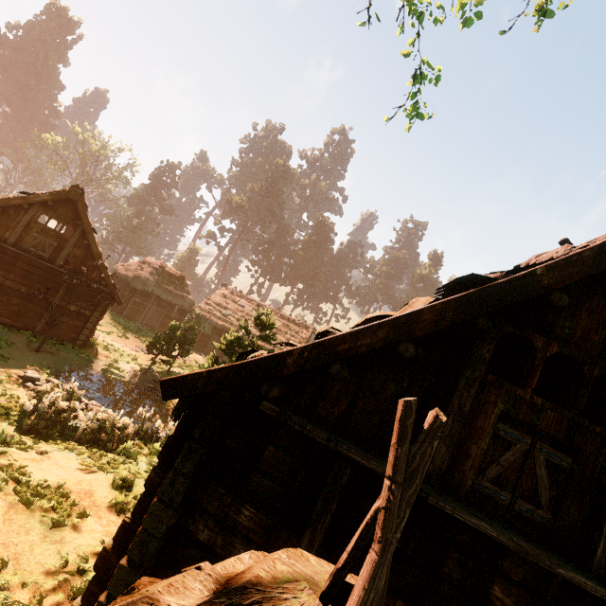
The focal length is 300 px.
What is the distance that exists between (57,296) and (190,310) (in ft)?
52.6

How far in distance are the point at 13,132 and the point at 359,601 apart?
9094 centimetres

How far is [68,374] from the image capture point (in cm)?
1470

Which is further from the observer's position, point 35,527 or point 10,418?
point 10,418

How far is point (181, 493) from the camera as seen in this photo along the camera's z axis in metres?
3.61

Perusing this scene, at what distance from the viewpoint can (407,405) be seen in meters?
1.37

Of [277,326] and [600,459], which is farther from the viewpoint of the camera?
[277,326]

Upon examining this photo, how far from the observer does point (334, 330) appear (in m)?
4.23

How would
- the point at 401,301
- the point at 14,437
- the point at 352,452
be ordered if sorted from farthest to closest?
the point at 401,301 → the point at 14,437 → the point at 352,452

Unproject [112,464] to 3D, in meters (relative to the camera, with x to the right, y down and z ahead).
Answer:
(-5.06, 4.28, 8.03)

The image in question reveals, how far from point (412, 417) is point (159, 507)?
12.1 ft

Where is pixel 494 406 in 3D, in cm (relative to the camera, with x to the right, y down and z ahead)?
(259, 140, 410)

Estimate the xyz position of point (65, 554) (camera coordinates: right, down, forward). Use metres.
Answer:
(-3.74, 3.97, 4.78)

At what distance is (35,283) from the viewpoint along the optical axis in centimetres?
1590

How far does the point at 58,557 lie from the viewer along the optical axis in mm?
4672

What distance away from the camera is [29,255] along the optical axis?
15.5m

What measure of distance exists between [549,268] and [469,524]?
3.23 metres

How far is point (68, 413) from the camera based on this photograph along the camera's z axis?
932cm

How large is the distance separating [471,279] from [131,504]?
26.1 ft

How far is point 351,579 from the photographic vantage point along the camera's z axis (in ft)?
5.33

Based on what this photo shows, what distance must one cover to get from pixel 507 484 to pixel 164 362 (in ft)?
60.1

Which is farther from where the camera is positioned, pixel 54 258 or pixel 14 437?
pixel 54 258

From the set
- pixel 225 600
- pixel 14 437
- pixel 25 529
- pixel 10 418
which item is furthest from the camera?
pixel 10 418
